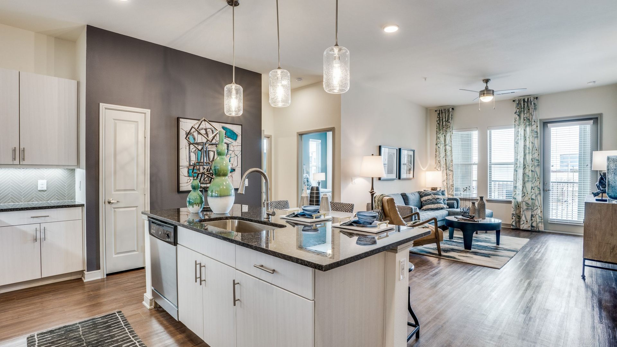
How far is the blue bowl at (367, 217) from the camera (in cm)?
197.9
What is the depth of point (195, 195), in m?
2.672
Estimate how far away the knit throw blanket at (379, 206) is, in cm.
352.3
